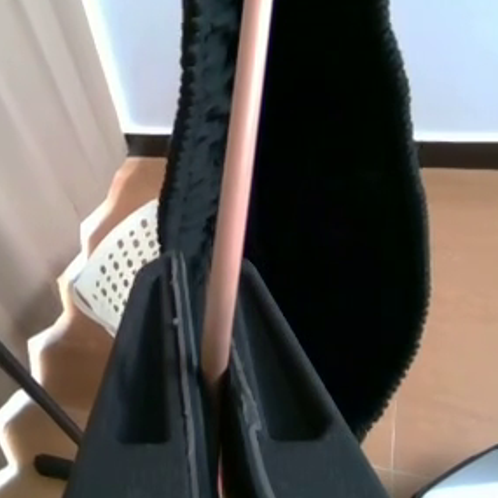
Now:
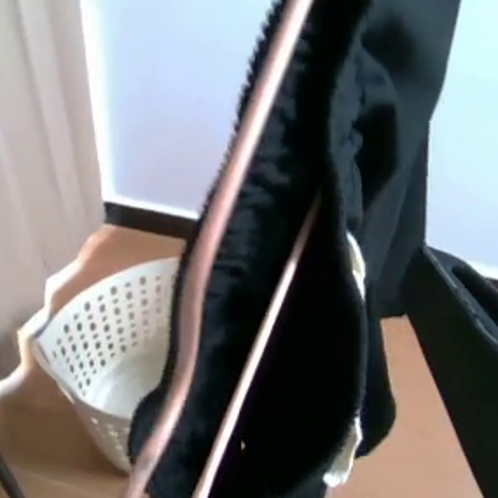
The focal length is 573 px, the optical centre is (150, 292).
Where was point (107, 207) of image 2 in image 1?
[128, 138]
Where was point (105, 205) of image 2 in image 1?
[126, 137]
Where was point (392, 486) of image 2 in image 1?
[459, 378]
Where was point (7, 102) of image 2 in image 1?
[0, 43]
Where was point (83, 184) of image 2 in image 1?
[98, 117]
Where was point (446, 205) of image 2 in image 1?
[490, 70]
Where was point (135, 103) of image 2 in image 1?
[136, 20]
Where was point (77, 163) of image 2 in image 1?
[87, 96]
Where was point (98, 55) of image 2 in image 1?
out of view
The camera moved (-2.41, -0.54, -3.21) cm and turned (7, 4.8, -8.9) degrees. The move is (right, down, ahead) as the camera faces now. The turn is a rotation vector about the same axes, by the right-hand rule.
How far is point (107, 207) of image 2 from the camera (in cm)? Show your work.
Match in image 1: (128, 138)
Lens distortion: small
With the camera's turn undone = (128, 138) rotated by (-7, -4.8, 8.9) degrees = (99, 205)
Parallax in x = 99 - 107 = -8 px, too small to triangulate
Depth by eye ~ 184.9 cm
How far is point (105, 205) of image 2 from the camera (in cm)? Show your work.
Match in image 1: (126, 137)
Lens distortion: small
With the camera's turn undone = (126, 137) rotated by (-7, -4.8, 8.9) degrees = (98, 204)
Parallax in x = 98 - 105 = -7 px, too small to triangulate
Depth by eye ~ 184.1 cm
